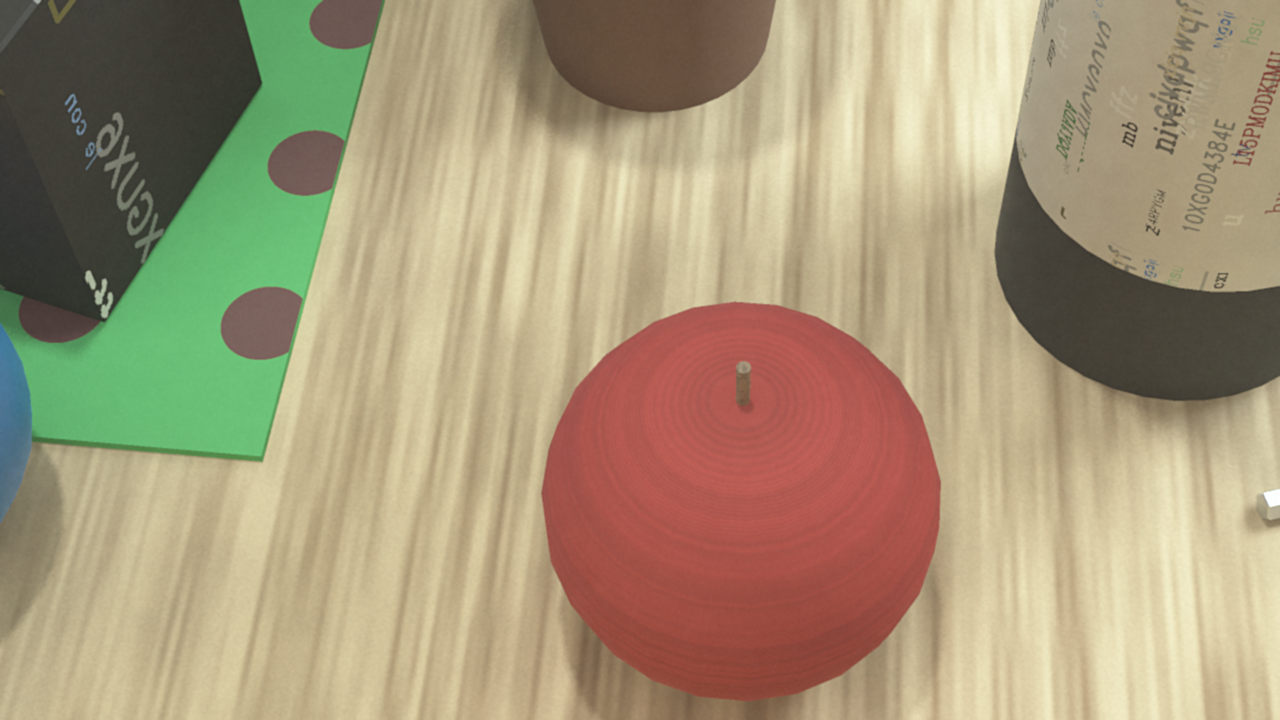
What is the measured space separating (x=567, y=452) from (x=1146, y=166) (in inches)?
4.78

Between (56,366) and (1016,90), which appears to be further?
(1016,90)

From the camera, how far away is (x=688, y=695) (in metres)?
0.388

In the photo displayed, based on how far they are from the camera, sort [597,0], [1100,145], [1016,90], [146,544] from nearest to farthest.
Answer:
1. [1100,145]
2. [146,544]
3. [597,0]
4. [1016,90]

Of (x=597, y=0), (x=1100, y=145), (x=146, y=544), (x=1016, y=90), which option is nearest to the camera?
(x=1100, y=145)

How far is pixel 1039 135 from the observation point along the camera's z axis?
0.394 meters

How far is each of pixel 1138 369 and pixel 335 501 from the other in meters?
0.173

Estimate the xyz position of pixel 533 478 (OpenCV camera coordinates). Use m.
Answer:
(-0.023, 0.025, 0.417)

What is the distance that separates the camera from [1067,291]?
411mm

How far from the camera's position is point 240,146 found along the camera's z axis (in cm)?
46.9

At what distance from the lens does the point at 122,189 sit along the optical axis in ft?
1.411

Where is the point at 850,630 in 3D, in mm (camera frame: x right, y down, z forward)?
(37, 48, 348)

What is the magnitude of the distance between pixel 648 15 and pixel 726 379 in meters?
0.125

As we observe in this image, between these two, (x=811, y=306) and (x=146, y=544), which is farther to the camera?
(x=811, y=306)

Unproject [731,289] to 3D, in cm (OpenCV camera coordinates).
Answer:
(2.1, -1.6, 44.4)

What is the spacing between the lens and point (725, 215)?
0.456 metres

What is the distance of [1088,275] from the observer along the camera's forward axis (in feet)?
1.320

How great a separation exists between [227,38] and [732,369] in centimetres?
17.4

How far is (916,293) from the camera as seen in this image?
441 millimetres

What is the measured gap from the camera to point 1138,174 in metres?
0.371

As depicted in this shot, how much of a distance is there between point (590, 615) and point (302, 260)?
0.133 meters

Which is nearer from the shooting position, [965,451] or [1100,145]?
[1100,145]

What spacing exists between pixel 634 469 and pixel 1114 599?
0.377 ft
